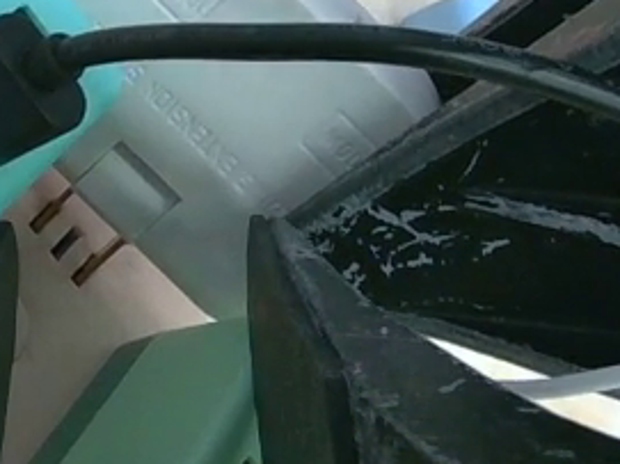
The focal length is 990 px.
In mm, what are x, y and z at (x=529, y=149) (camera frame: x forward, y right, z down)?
(138, 28, -11)

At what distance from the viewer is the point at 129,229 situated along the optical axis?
162 mm

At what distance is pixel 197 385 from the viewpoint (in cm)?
15.3

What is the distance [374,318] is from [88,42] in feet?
0.156

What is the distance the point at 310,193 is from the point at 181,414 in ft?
0.127

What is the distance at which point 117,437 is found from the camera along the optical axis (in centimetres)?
15.3

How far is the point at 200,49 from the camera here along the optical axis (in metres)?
0.120

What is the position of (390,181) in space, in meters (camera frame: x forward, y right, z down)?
(0.145, 0.011, -0.007)

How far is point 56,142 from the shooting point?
13.1 centimetres

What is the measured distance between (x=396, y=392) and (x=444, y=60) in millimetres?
47

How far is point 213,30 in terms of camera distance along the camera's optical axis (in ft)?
0.392

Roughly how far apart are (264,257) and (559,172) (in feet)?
0.134

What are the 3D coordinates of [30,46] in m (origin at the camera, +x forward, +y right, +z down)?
(0.118, -0.035, -0.023)

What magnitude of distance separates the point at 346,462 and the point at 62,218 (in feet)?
0.331

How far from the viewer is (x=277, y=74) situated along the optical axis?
0.149 metres

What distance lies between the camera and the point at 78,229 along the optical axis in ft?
0.569

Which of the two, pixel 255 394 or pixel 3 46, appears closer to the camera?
pixel 3 46

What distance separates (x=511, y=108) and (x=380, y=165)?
20 mm

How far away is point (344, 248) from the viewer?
152 millimetres
